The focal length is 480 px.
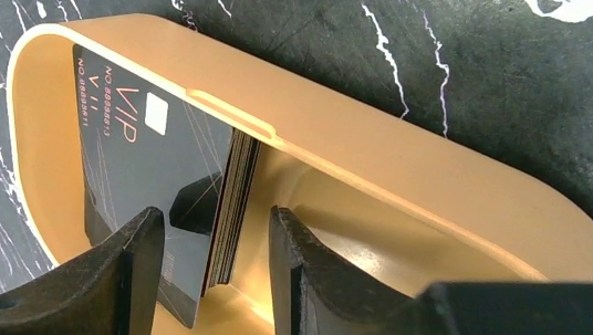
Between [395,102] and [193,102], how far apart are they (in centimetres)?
5.4

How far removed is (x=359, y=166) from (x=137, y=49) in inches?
2.66

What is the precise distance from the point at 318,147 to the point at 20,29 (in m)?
0.189

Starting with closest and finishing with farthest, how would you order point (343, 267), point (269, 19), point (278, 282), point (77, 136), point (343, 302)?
point (343, 302) < point (343, 267) < point (278, 282) < point (269, 19) < point (77, 136)

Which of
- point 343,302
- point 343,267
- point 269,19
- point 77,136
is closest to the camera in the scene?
point 343,302

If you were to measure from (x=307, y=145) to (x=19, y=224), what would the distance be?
27.0cm

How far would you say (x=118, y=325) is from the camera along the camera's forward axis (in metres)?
0.087

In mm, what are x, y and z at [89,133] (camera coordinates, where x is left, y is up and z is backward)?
(72, 12, -158)

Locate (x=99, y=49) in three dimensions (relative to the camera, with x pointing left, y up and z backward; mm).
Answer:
(52, 31, -120)

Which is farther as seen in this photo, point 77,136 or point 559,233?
point 77,136

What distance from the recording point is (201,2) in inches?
5.94

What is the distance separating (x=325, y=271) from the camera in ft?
0.303

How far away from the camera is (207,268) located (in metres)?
0.158

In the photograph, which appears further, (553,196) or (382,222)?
(382,222)

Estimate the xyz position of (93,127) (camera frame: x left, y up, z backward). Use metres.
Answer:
(0.069, 0.013, -0.155)

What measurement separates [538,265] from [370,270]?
71mm

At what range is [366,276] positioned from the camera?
0.298 feet

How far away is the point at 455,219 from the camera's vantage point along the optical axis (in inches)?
3.40

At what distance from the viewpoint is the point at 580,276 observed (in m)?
0.086

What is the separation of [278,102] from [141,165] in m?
0.061

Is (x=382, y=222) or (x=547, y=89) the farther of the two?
(x=382, y=222)

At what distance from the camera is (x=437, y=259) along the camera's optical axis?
0.135 meters

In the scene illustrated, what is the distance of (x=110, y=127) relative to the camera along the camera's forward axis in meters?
0.150
